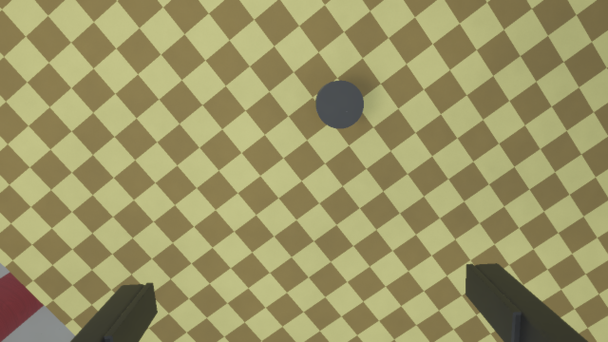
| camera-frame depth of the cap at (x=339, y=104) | 221 millimeters. |
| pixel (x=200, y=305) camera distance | 273 millimeters. |
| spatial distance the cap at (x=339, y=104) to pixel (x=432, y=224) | 108 millimeters. |
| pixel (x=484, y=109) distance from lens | 242 millimeters. |
